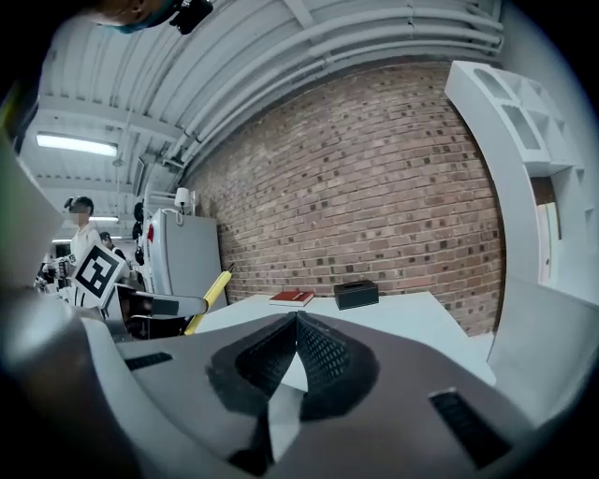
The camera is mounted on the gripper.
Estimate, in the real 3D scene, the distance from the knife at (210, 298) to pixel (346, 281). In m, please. About 0.743 m
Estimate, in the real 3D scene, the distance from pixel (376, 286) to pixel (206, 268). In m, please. About 1.274 m
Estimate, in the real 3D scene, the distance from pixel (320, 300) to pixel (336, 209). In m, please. About 0.554 m
